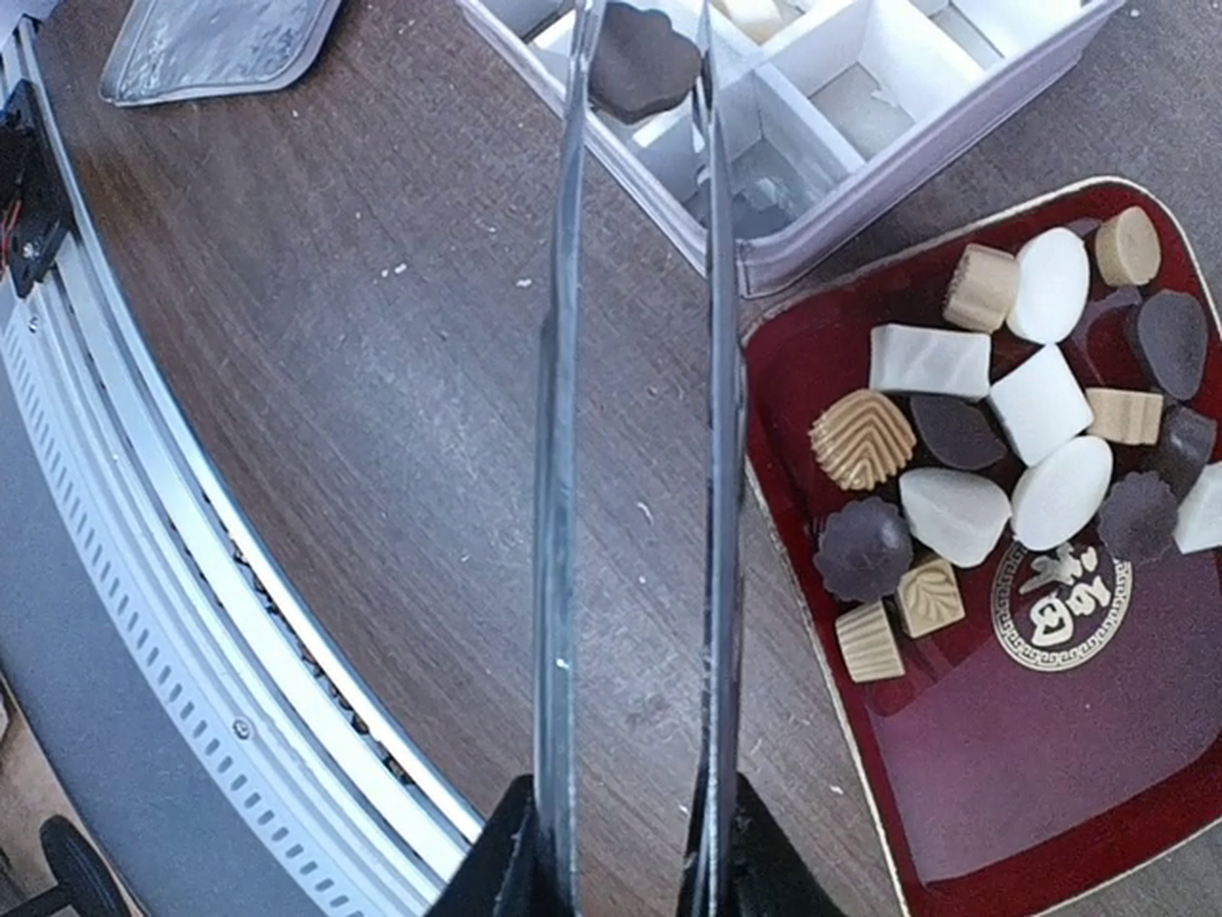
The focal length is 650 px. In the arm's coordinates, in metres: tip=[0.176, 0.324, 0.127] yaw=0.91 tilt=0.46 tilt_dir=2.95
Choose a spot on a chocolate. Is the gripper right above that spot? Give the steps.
Chocolate: at (863, 558)
Going straight down, the gripper lands at: (708, 620)
Offset right in the picture ≈ 0.047 m
Offset up in the picture ≈ 0.023 m
Picture right, in the arm's axes = (cos(yaw), sin(yaw)) = (cos(0.91), sin(0.91)) = (0.614, 0.790)
Picture up, in the arm's axes = (-sin(yaw), cos(yaw)) = (-0.790, 0.614)
Move = offset right × picture right + offset up × picture up = 0.047 × (0.614, 0.790) + 0.023 × (-0.790, 0.614) = (0.011, 0.051) m
New position = tip + move = (0.176, 0.324) + (0.011, 0.051) = (0.187, 0.375) m
Distance to move = √(0.011² + 0.051²) = 0.052 m
Lined up (within 0.02 m)? 0.052 ≥ 0.02, so no
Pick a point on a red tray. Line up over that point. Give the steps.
Red tray: at (1033, 778)
Going straight down, the gripper lands at: (708, 620)
Offset right in the picture ≈ 0.122 m
Offset up in the picture ≈ -0.065 m
Picture right, in the arm's axes = (cos(yaw), sin(yaw)) = (cos(0.91), sin(0.91)) = (0.614, 0.790)
Picture up, in the arm's axes = (-sin(yaw), cos(yaw)) = (-0.790, 0.614)
Move = offset right × picture right + offset up × picture up = 0.122 × (0.614, 0.790) + (-0.065) × (-0.790, 0.614) = (0.126, 0.056) m
New position = tip + move = (0.176, 0.324) + (0.126, 0.056) = (0.302, 0.380) m
Distance to move = √(0.126² + 0.056²) = 0.138 m
Lined up to begin with (within 0.02 m)? 0.138 ≥ 0.02, so no
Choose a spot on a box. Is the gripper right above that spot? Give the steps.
Box: at (867, 94)
Going straight down, the gripper lands at: (708, 620)
Offset right in the picture ≈ 0.061 m
Offset up in the picture ≈ 0.171 m
Picture right, in the arm's axes = (cos(yaw), sin(yaw)) = (cos(0.91), sin(0.91)) = (0.614, 0.790)
Picture up, in the arm's axes = (-sin(yaw), cos(yaw)) = (-0.790, 0.614)
Move = offset right × picture right + offset up × picture up = 0.061 × (0.614, 0.790) + 0.171 × (-0.790, 0.614) = (-0.098, 0.153) m
New position = tip + move = (0.176, 0.324) + (-0.098, 0.153) = (0.078, 0.477) m
Distance to move = √((-0.098)² + 0.153²) = 0.182 m
Lined up (within 0.02 m)? 0.182 ≥ 0.02, so no
